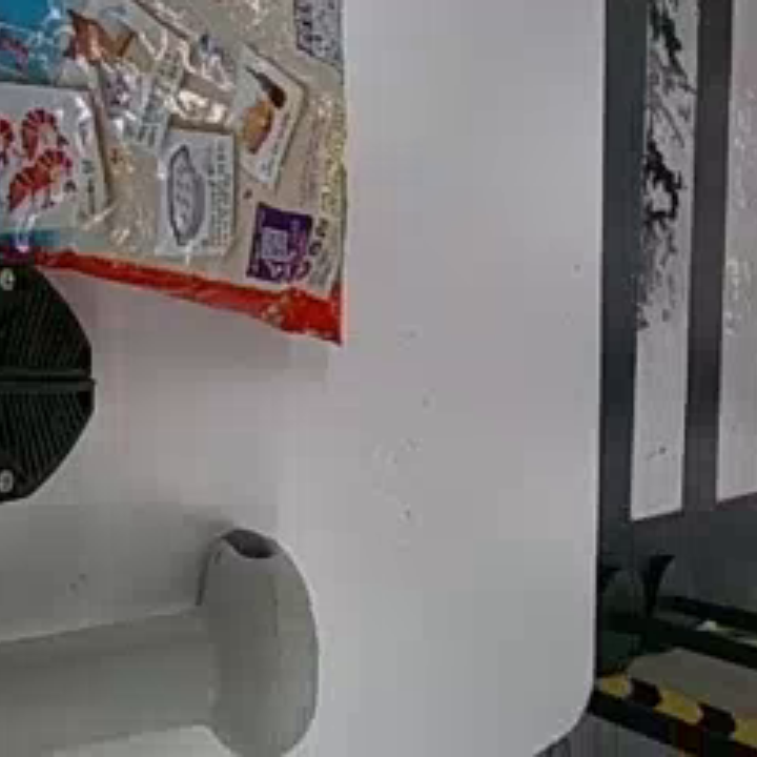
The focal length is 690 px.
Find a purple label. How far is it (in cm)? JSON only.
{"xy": [282, 238], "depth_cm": 25.0}
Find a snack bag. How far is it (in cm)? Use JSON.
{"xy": [99, 137], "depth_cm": 19.0}
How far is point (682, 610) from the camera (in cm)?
228.3
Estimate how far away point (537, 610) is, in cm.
44.2
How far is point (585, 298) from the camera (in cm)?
47.4
